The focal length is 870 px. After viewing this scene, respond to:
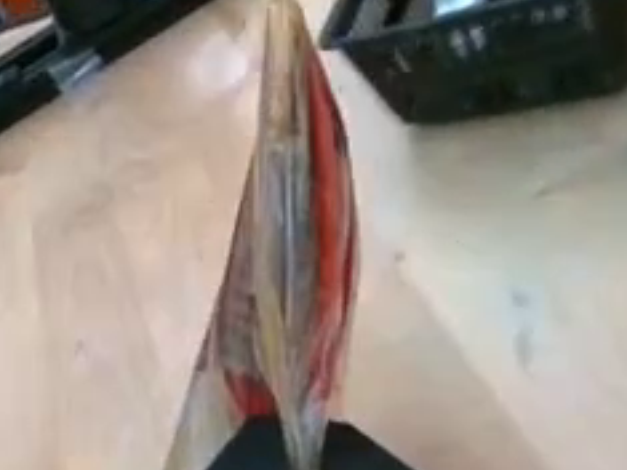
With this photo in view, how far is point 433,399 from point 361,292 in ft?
0.193

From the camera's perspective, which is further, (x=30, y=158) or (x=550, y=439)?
(x=30, y=158)

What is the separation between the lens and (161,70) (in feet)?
1.727

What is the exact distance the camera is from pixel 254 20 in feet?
1.709

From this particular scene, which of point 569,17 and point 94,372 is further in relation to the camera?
point 94,372

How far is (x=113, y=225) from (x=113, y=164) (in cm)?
6.0

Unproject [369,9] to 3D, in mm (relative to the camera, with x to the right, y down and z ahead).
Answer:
(20, -88, 351)

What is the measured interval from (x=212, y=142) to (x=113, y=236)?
7.0 cm

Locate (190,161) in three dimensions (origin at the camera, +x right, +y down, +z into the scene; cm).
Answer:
(-6.2, -3.6, 43.0)

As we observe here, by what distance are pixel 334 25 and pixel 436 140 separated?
61 mm

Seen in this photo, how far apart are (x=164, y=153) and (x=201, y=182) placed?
49mm

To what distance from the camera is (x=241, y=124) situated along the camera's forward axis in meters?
0.435

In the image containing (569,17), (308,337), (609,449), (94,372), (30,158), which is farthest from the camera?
(30,158)

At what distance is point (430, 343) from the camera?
0.276m

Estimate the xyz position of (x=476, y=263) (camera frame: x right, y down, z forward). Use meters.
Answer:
(0.053, 0.010, 0.295)

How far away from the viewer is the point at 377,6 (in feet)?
1.165

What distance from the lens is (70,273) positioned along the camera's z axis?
400 mm

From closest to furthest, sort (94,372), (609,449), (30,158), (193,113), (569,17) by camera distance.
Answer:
(609,449), (569,17), (94,372), (193,113), (30,158)

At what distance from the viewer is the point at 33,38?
58.7 cm

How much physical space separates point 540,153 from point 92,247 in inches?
8.25

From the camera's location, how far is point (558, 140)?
0.324 metres

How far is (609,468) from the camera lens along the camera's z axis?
0.723ft
